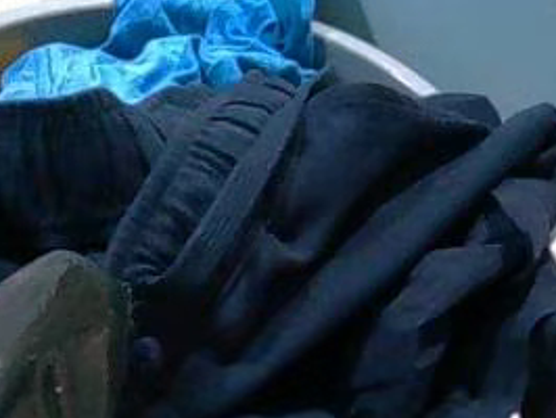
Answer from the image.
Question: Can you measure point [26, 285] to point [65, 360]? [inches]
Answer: 0.5 inches.

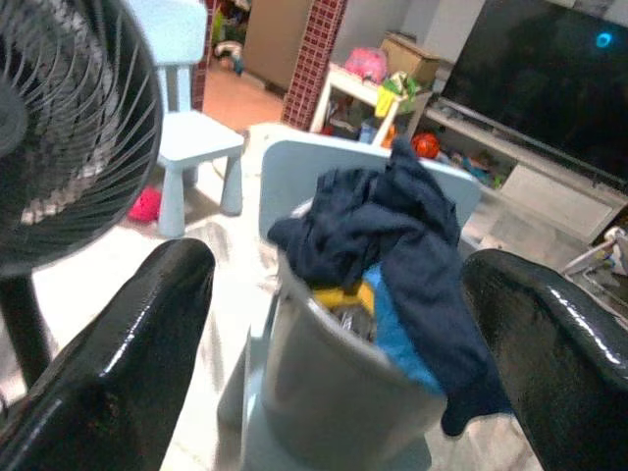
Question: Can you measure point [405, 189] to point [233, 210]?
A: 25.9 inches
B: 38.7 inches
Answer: B

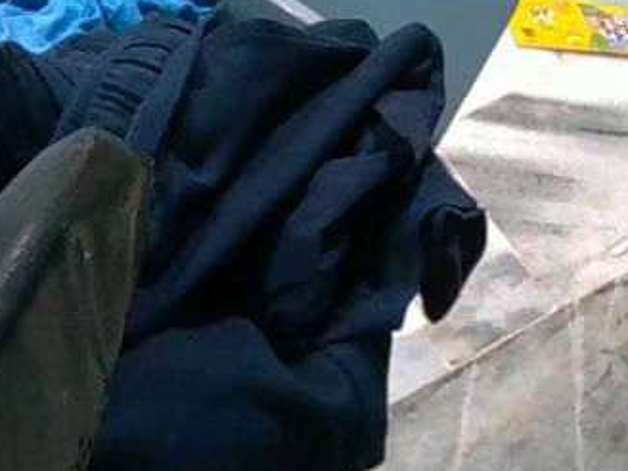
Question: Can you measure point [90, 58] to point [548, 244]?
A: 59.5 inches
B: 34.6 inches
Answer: B

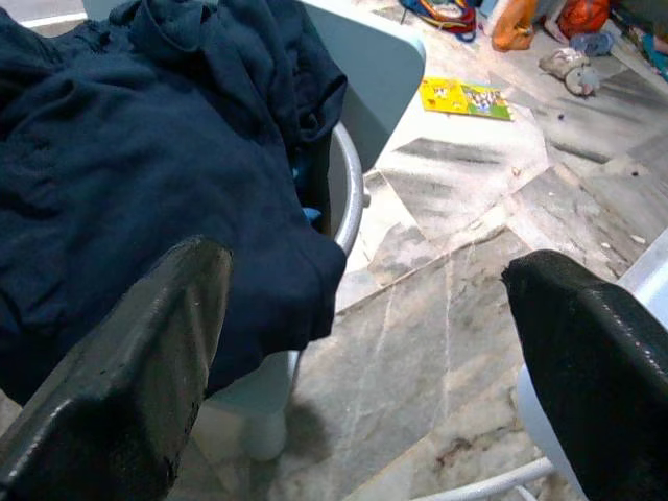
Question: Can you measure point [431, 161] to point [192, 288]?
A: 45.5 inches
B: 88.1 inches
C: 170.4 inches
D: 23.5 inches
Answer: A

